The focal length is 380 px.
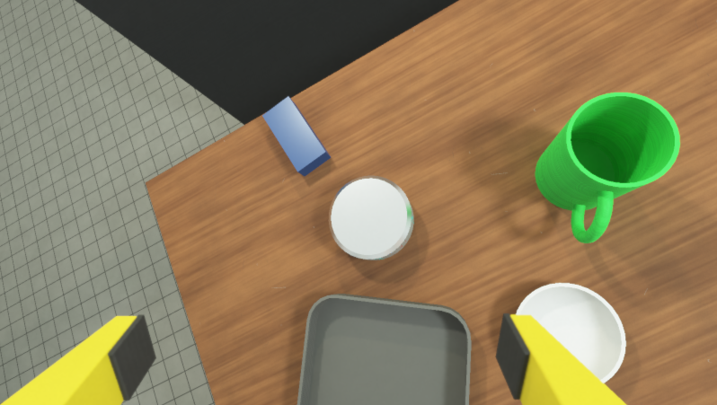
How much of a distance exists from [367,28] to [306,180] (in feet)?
2.033

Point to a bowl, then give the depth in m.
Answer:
(579,325), 0.344 m

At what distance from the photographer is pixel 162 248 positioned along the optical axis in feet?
3.971

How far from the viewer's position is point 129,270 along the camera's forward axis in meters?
1.222

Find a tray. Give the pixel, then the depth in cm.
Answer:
(384, 357), 37.8 cm

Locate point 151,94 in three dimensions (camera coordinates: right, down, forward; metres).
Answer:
(-0.740, -0.385, 1.336)

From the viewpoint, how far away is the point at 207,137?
1.249m

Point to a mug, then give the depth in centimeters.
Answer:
(609, 153), 35.7 centimeters

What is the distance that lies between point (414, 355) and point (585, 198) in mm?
211

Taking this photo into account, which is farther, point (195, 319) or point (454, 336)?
point (195, 319)

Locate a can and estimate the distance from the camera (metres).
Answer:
[371,218], 0.373 metres

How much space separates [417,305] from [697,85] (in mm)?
342

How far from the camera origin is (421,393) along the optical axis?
36.4 cm

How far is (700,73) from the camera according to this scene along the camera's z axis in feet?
1.189

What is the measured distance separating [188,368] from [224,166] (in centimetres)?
90.8

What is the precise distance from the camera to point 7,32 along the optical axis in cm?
157.0

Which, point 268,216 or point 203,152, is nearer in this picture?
point 268,216

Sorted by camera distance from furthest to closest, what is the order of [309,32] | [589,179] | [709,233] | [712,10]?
1. [309,32]
2. [712,10]
3. [709,233]
4. [589,179]

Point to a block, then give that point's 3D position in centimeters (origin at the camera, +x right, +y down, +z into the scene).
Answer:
[296, 136], at (-7.1, -7.4, 42.4)

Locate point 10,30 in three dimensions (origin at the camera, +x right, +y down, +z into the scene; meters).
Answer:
(-1.466, -0.727, 1.570)

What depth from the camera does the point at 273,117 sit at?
17.15 inches

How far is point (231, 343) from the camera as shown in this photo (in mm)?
419
